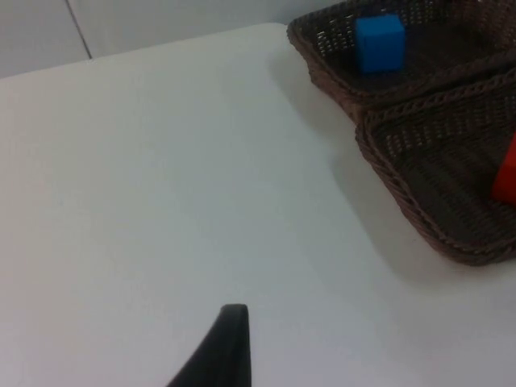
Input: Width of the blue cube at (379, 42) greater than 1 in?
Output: Yes
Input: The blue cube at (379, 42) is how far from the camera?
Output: Roughly 58.7 cm
